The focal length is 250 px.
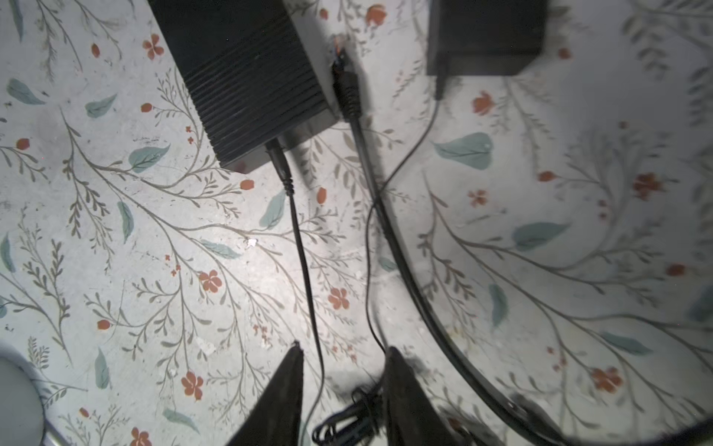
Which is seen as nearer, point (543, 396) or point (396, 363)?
point (396, 363)

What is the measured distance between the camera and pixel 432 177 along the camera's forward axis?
14.8 cm

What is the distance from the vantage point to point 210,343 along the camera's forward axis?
0.571 ft

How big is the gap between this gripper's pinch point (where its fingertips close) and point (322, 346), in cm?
7.8

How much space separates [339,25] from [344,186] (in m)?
0.088

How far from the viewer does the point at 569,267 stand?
0.472 feet

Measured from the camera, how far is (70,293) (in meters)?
0.184

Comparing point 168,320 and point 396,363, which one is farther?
point 168,320

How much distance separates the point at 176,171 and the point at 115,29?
3.72 inches

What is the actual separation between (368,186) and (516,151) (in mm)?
86

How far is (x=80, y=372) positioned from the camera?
0.189 m

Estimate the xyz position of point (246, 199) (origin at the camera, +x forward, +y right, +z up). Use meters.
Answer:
(0.163, -0.063, 0.011)

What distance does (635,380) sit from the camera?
0.145m

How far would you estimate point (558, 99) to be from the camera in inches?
5.42

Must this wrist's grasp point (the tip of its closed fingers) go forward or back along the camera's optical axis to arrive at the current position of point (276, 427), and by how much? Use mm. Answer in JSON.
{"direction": "back", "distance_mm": 35}

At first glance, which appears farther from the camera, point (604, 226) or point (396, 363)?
point (604, 226)

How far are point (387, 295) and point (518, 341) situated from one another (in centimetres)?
8.2

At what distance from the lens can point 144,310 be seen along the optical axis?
0.178 m

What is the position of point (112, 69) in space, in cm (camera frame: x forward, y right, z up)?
(16.6, -15.3, 9.2)

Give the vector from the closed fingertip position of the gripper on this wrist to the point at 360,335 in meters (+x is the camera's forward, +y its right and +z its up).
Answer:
(0.067, 0.012, -0.021)

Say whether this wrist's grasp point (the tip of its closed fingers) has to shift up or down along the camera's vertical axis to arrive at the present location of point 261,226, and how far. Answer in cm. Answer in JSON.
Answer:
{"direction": "up", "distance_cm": 4.5}

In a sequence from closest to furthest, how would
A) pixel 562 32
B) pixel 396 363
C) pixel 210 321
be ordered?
pixel 396 363
pixel 562 32
pixel 210 321

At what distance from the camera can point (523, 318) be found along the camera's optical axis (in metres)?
0.149

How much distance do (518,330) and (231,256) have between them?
185 mm

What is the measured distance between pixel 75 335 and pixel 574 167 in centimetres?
34.9

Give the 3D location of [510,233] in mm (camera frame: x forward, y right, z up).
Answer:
(146, 98, -9)

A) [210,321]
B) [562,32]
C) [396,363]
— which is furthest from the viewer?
[210,321]
